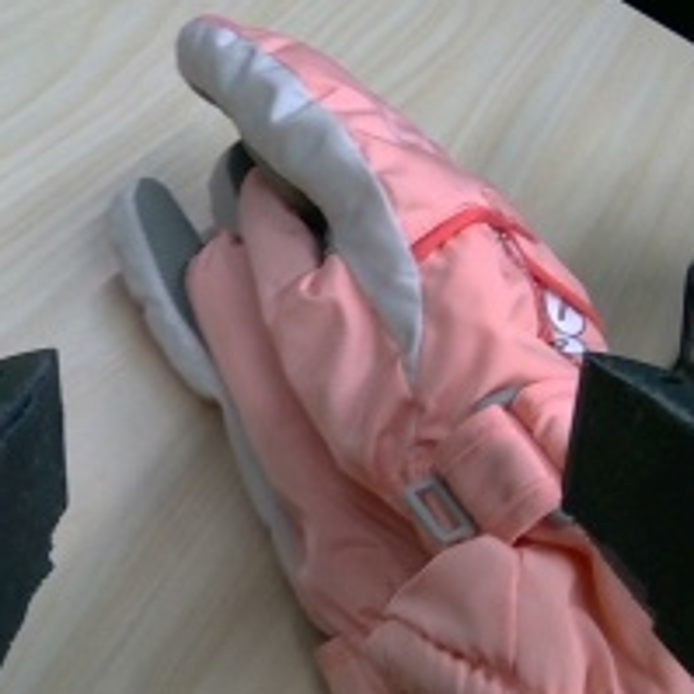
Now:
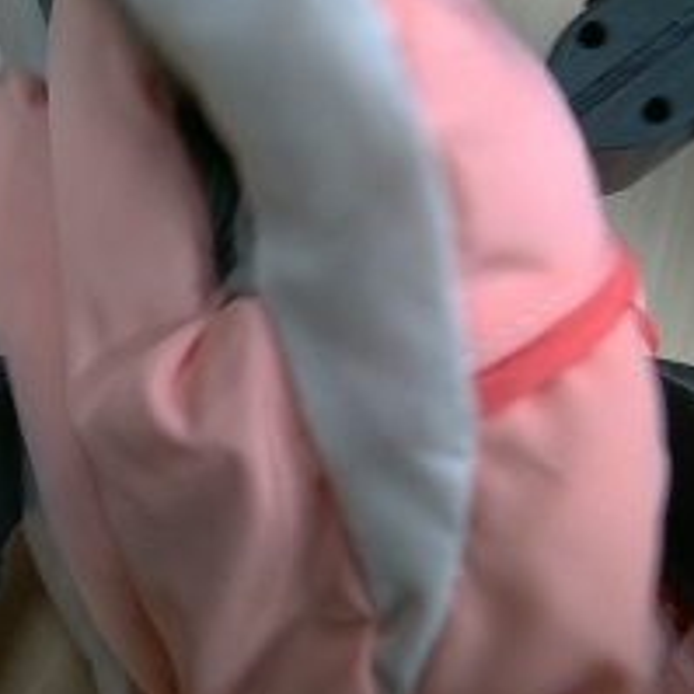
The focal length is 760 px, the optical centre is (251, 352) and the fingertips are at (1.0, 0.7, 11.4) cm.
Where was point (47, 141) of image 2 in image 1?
[243, 257]
